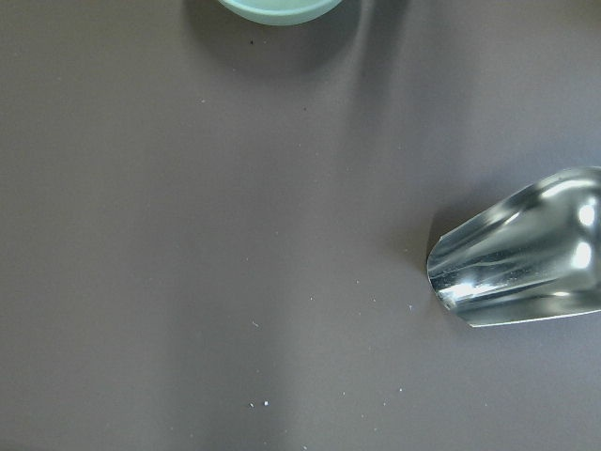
the metal scoop at (526, 255) depth estimate (millimetres):
298
depth at point (439, 81) (millimetres):
328
depth to point (41, 331) (millimetres):
334
point (285, 178) distance from lens (millimetres):
330
distance point (508, 336) to the metal scoop at (526, 255) (millimetres):
69
distance from camera to point (69, 296) (millimetres):
334
point (372, 331) z distance from camera (millimetres):
328
